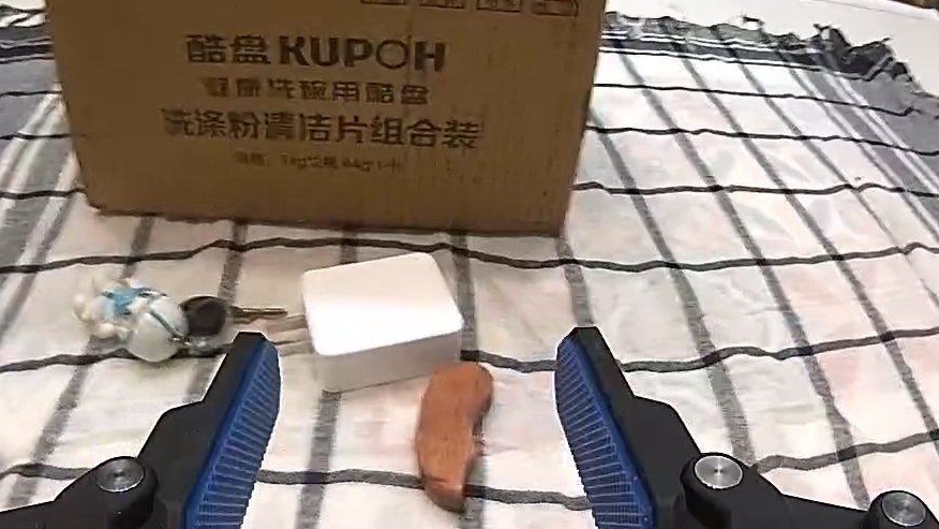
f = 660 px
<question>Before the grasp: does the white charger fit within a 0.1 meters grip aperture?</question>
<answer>yes</answer>
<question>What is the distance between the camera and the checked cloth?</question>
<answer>approximately 0.308 meters</answer>
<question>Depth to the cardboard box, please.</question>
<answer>approximately 0.249 meters</answer>
